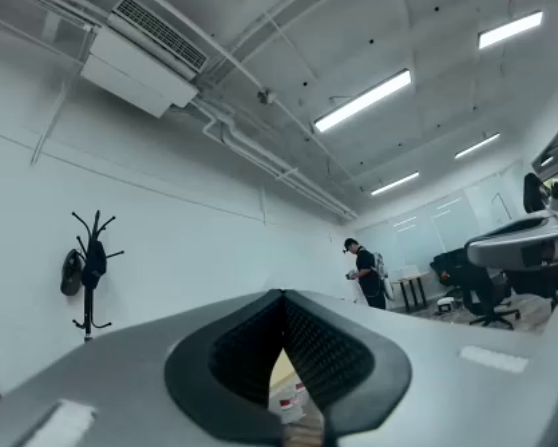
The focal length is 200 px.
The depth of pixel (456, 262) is 3.54 m.
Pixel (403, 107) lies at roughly 2.94 m from the camera.
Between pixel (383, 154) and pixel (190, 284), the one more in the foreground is pixel (190, 284).
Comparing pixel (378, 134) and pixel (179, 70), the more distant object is pixel (378, 134).
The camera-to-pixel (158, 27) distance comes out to 0.92 m.
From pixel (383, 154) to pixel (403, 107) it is 1.43 m.
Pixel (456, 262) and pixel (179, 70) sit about 5.60 m from each other.
